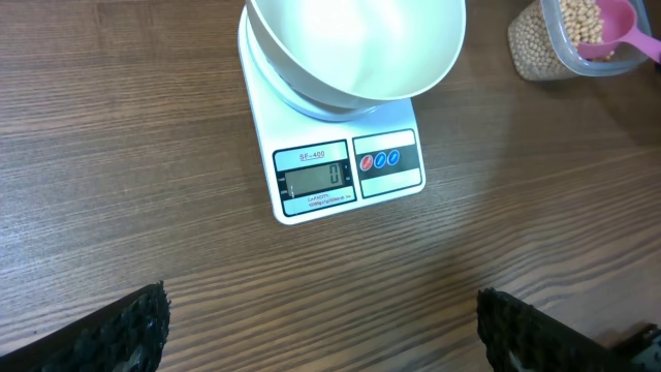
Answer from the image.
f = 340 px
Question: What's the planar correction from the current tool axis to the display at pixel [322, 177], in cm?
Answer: 0.7 centimeters left / 4.6 centimeters down

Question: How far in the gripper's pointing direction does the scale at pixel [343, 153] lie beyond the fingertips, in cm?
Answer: 20.6 centimeters

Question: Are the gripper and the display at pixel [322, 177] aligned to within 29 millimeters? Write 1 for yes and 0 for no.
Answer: 0

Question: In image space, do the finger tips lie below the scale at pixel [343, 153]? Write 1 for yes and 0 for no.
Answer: 1

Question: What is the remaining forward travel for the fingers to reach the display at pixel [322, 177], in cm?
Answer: 19.0 centimeters

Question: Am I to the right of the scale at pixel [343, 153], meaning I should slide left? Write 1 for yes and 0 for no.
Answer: 0

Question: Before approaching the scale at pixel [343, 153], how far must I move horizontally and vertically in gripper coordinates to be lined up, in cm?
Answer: 1.1 centimeters right / 3.1 centimeters down

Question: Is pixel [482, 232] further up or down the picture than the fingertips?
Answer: up

